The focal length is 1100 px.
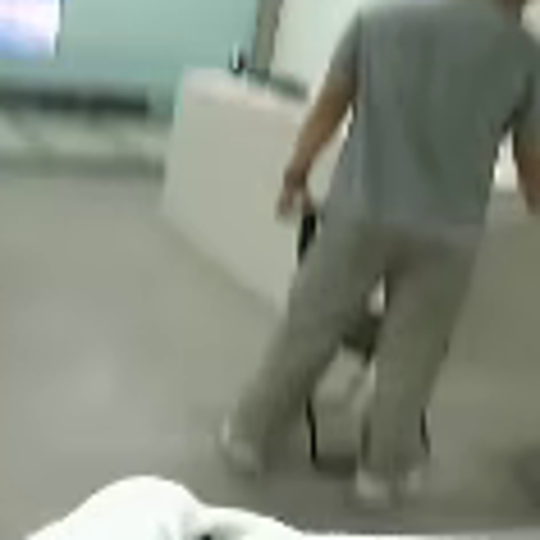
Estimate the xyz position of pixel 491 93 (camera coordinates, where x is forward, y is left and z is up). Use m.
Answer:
(1.894, -0.361, 0.287)

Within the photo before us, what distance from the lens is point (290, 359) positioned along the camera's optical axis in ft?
7.020

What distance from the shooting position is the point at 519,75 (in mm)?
1897

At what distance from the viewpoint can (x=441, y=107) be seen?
1.887m

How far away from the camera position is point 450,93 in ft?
6.165

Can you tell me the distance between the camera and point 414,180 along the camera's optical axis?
193.5 centimetres

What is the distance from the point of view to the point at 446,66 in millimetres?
1863

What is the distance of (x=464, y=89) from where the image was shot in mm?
1878

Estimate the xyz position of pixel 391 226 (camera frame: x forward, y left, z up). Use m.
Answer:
(1.961, -0.209, 0.074)

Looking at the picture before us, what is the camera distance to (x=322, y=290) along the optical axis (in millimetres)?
2055

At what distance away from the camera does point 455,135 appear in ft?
6.266
